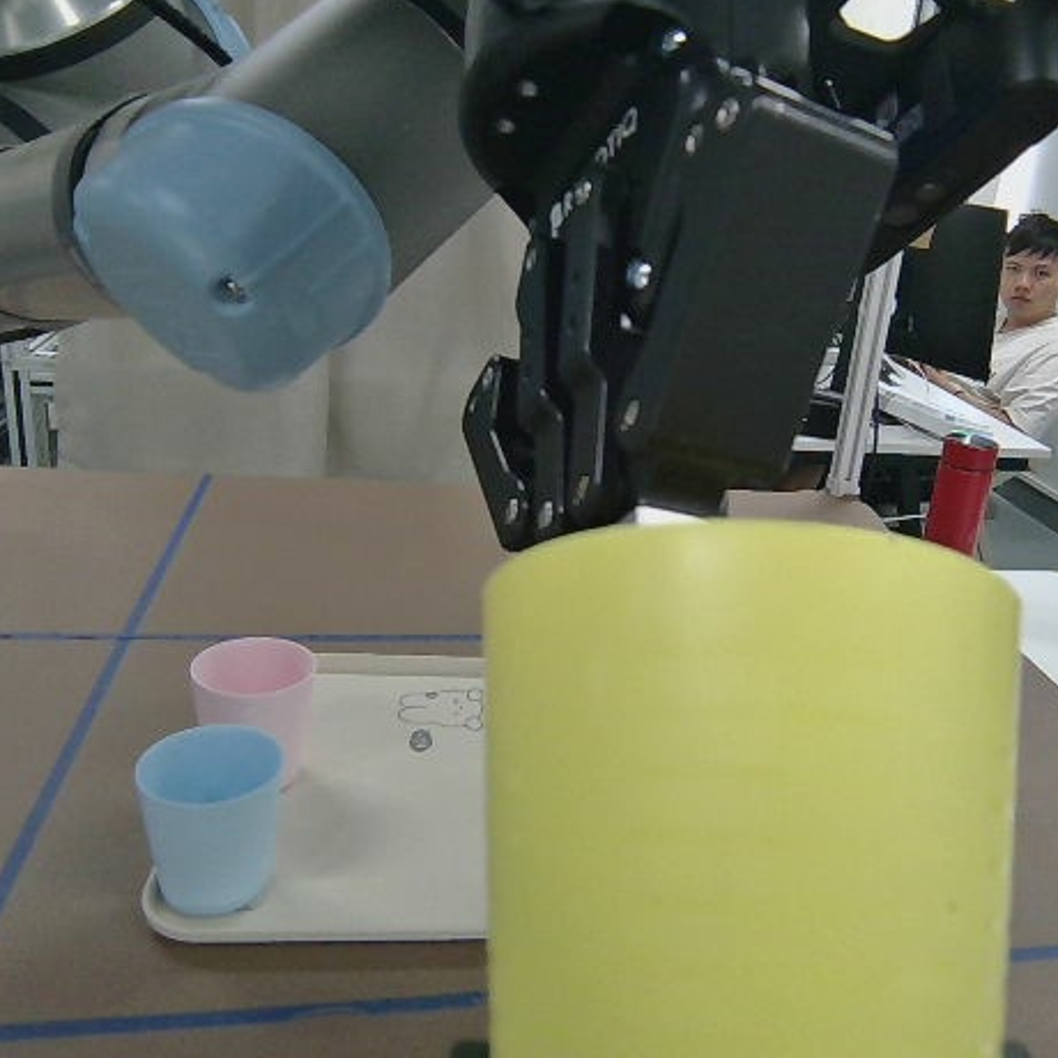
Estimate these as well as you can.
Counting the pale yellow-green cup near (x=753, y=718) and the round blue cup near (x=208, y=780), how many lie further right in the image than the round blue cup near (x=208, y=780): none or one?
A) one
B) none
A)
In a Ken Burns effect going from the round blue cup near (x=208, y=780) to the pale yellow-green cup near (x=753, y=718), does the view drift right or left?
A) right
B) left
A)
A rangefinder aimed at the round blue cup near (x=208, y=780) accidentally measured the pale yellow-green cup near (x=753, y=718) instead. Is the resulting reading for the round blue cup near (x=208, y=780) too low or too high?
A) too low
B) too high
A)
